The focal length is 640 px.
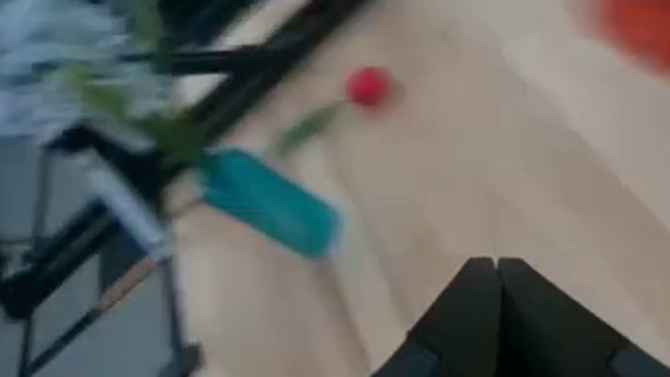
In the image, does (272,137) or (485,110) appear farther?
(272,137)

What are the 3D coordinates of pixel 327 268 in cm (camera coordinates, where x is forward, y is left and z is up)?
(56.5, 0.5, -7.0)

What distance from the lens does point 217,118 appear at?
0.783 metres

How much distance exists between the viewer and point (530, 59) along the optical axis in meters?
0.521

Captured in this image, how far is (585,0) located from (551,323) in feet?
1.656

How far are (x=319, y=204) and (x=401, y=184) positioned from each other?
2.98 inches

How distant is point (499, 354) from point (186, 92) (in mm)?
829

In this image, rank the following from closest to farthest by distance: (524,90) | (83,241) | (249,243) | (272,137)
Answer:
(524,90)
(249,243)
(272,137)
(83,241)

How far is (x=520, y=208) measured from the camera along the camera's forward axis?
46.0 centimetres

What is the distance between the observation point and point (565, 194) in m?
0.440

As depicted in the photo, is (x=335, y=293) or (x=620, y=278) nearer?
(x=620, y=278)

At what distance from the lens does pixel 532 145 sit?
0.479 m

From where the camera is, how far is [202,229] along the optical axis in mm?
720

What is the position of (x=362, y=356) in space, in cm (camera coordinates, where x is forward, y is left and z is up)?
(49.7, -2.3, -13.1)

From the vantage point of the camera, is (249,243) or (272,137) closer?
(249,243)

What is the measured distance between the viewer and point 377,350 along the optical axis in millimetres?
490

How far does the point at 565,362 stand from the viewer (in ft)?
0.216

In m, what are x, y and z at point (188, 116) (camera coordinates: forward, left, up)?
(0.821, 0.177, 0.090)

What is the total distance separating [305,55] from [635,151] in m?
0.433

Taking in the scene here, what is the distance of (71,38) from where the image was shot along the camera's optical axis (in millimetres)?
397

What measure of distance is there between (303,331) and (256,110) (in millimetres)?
309

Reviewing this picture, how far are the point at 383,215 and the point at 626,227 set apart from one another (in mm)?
214

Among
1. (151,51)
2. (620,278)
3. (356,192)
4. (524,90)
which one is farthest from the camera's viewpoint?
(356,192)
